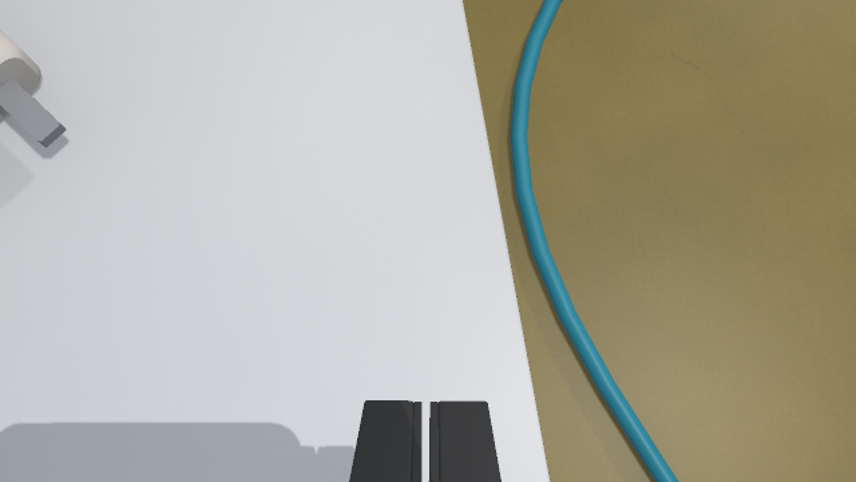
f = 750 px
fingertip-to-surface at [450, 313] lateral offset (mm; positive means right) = +5
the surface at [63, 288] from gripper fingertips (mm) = 115
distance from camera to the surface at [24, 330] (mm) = 169
